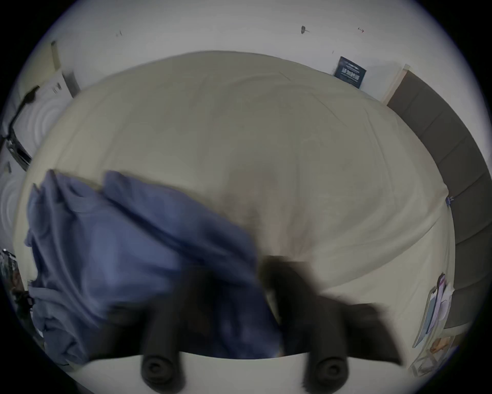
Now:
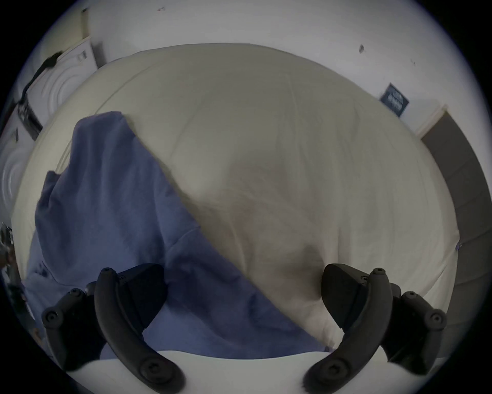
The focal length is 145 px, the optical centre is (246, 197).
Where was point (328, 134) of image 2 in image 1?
[224, 118]
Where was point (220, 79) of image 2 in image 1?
[156, 102]
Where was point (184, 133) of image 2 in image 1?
[126, 143]
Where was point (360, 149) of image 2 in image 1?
[260, 121]
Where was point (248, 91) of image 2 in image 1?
[171, 106]
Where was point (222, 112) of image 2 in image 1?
[149, 125]
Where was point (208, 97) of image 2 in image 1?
[144, 117]
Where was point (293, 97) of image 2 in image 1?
[204, 100]
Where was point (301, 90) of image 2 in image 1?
[216, 93]
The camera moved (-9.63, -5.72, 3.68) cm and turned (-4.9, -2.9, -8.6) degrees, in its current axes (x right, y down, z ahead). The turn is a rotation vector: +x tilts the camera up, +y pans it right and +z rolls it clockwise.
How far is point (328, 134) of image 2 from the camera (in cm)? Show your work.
In image 1: (224, 118)
Lens distortion: too large to triangulate
Estimated depth ≈ 13.8 cm
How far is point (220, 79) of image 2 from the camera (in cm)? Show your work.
In image 1: (156, 102)
Lens distortion: too large to triangulate
Estimated depth ≈ 16.3 cm
